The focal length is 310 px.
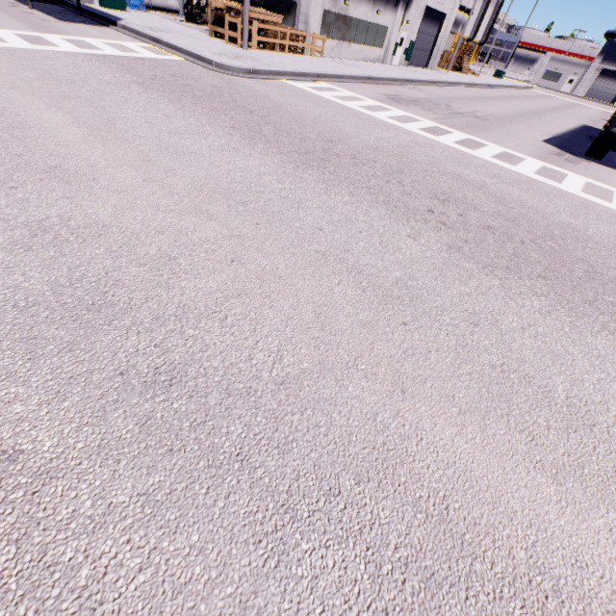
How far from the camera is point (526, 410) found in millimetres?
2979

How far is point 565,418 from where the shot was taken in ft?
9.83

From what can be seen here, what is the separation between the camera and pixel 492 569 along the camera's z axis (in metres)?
2.00

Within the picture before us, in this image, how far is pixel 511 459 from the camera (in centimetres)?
258

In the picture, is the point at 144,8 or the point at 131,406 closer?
the point at 131,406

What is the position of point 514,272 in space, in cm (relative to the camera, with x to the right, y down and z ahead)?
(328, -56, 489)

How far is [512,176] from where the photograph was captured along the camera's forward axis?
903 centimetres

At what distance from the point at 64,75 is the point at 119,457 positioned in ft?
35.2

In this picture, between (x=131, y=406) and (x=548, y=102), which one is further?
(x=548, y=102)

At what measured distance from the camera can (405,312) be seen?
371 cm

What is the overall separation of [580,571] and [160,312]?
151 inches

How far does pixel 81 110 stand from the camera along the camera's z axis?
21.5 feet

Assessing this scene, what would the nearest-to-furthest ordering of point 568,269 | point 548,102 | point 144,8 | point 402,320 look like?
point 402,320 < point 568,269 < point 144,8 < point 548,102

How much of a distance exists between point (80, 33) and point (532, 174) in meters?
18.5

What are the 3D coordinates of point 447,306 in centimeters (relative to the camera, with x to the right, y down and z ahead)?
(178, -2, 394)

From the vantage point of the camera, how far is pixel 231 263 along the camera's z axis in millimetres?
3775

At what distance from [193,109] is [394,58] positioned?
30.5 m

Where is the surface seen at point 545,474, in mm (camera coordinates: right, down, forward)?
(1957, 1370, 2541)

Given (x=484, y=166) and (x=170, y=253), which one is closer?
(x=170, y=253)

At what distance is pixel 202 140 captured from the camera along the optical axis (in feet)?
21.6

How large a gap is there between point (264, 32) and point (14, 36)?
14449 mm

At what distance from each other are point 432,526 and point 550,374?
2.33 metres

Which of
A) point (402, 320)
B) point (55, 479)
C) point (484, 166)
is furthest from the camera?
point (484, 166)
